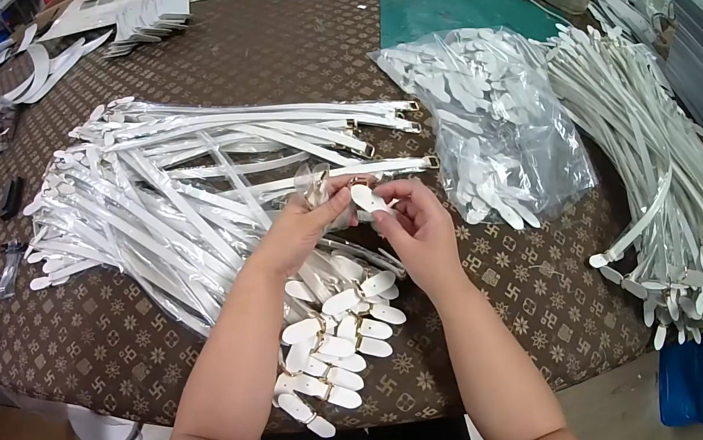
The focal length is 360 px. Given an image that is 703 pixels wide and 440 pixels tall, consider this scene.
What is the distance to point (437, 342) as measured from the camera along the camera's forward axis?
1.327ft

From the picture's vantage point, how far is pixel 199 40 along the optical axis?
75.1 cm

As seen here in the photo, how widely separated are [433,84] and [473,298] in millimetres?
418

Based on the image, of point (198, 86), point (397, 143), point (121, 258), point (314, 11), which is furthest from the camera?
point (314, 11)

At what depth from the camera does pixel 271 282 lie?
1.154 ft

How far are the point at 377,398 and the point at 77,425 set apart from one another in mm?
1271

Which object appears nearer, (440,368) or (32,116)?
(440,368)

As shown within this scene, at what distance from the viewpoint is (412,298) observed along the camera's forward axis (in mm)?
429

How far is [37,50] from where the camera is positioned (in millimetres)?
736

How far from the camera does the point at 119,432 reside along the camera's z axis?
873mm

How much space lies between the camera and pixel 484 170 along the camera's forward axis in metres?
0.504

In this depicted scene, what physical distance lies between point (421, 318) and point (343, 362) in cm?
11.0

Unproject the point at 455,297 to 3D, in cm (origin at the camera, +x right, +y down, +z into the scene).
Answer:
(10.5, 7.3, 34.2)

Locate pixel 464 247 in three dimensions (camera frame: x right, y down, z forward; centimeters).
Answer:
(15.3, 3.5, 46.9)

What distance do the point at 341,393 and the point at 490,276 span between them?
0.786 ft

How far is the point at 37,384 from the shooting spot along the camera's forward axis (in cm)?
32.9

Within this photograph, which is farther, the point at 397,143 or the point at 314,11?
the point at 314,11

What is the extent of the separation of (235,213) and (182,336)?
18.0 centimetres

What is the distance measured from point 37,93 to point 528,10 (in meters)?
1.474

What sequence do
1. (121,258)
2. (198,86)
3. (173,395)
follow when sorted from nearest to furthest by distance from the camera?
(173,395), (121,258), (198,86)

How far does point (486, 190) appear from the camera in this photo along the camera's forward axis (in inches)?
18.87

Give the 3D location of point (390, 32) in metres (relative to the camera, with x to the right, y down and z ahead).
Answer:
(0.106, -0.423, 0.742)

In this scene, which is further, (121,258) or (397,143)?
(397,143)
